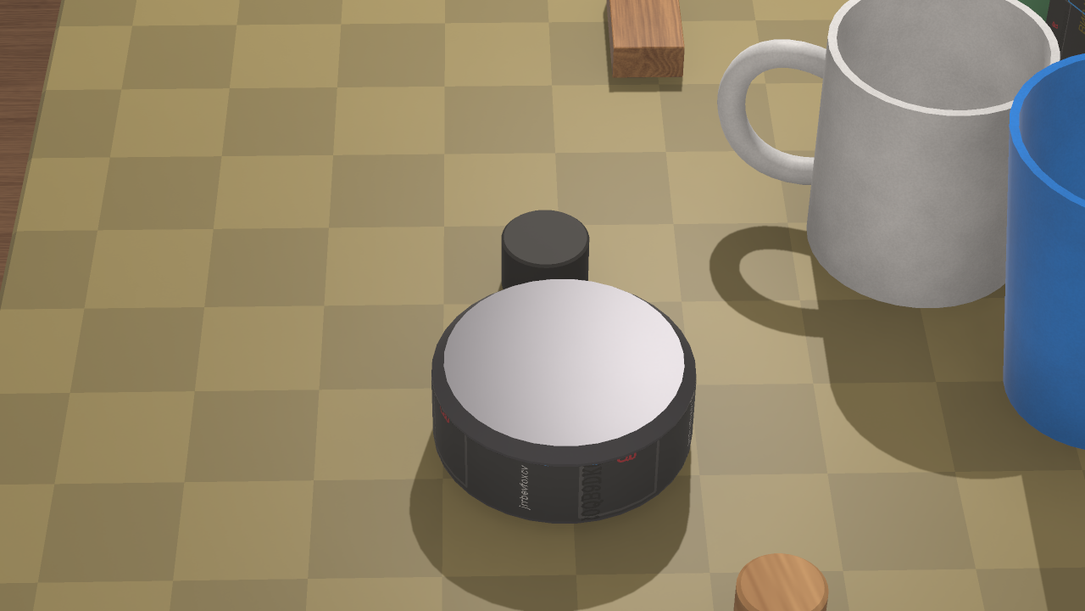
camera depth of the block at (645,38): 36.1 inches
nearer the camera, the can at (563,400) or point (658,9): the can at (563,400)
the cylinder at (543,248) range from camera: 32.1 inches
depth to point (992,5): 32.4 inches
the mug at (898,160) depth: 31.0 inches
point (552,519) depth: 29.3 inches
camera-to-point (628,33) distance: 36.2 inches
